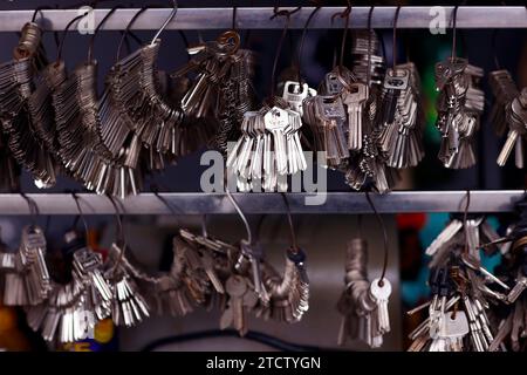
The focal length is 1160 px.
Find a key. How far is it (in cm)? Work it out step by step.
Pixel: (355, 113)
Endpoints: (354, 150), (355, 83)
Size in pixels = √((355 − 354)² + (150 − 83)²) = 67 px
Real size ≈ 5.3 cm
Depth = focal length × real size ÷ size in pixels = 1160 × 5.3 ÷ 67 = 91.8 cm
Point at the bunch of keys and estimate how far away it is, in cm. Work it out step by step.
Pixel: (363, 300)
Endpoints: (357, 238), (369, 346)
Size in pixels = √((369 − 357)² + (346 − 238)²) = 109 px
Real size ≈ 9.3 cm
Depth = focal length × real size ÷ size in pixels = 1160 × 9.3 ÷ 109 = 99.0 cm
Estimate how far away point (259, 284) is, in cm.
98.6
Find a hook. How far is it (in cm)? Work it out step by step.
Pixel: (280, 42)
Endpoints: (271, 102), (285, 9)
Size in pixels = √((285 − 271)² + (102 − 9)²) = 94 px
Real size ≈ 7.6 cm
Depth = focal length × real size ÷ size in pixels = 1160 × 7.6 ÷ 94 = 93.8 cm
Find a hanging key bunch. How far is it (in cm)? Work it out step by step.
Pixel: (268, 140)
Endpoints: (259, 186), (289, 13)
Size in pixels = √((289 − 259)² + (186 − 13)²) = 176 px
Real size ≈ 14.0 cm
Depth = focal length × real size ÷ size in pixels = 1160 × 14.0 ÷ 176 = 92.3 cm
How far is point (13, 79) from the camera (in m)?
0.965
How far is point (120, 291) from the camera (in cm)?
100.7
